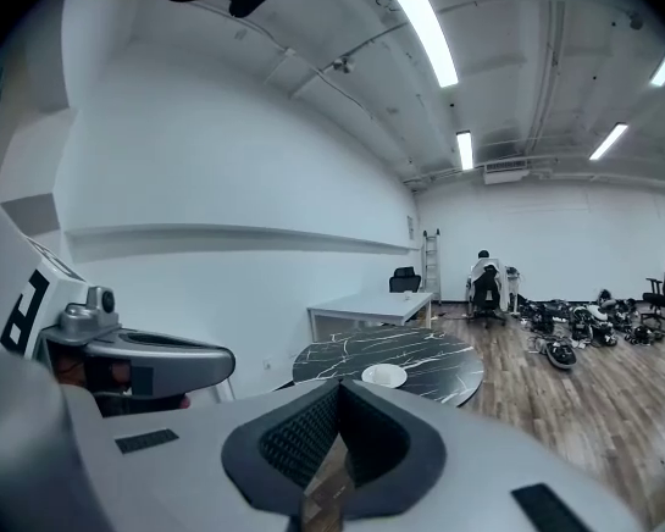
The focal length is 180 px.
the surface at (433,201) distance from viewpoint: 4.1 meters.
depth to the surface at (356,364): 0.7 meters.
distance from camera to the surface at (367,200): 2.6 meters.
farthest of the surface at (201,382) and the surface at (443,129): The surface at (443,129).
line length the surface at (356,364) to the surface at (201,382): 0.7 meters.
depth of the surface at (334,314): 1.6 meters.
